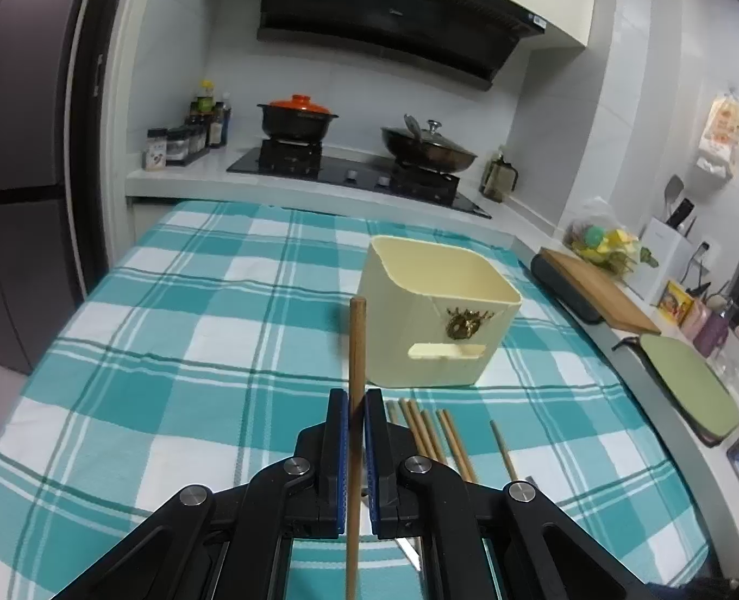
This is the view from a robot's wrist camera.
Looking at this photo, is the spot at pixel [275, 81] or the spot at pixel [193, 401] farther from where the picture was taken?
The spot at pixel [275, 81].
please estimate depth for the spot at pixel [606, 450]
33.5cm.
Quick one: depth of the spot at pixel [558, 206]?
96.3cm.
The spot at pixel [144, 329] is how far from the camera?
33.0cm.
Let me check the distance from the spot at pixel [435, 64] to the spot at pixel [144, 329].
131.7cm.
how far away is the spot at pixel [391, 102] from the camera in this shot
113.9cm.
Where along the depth axis is the spot at pixel [435, 64], counting from the camera?
106.1cm.
What's the as-the-crow-flies distance from the spot at pixel [606, 450] to the spot at pixel [391, 102]?
127.5cm.
